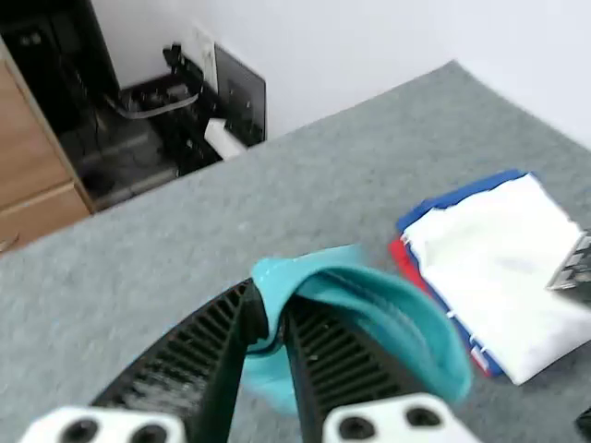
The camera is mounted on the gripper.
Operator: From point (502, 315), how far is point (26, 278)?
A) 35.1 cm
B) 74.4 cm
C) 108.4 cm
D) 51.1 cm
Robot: D)
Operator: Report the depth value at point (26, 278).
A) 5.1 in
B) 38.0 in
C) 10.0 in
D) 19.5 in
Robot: D)
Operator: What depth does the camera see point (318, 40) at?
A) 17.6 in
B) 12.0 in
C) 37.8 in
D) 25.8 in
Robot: C)
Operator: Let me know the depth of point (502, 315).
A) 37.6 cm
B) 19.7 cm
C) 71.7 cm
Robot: A)
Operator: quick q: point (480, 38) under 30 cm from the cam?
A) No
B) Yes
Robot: A)
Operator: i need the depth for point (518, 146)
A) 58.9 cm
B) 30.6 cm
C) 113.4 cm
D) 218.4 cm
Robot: A)
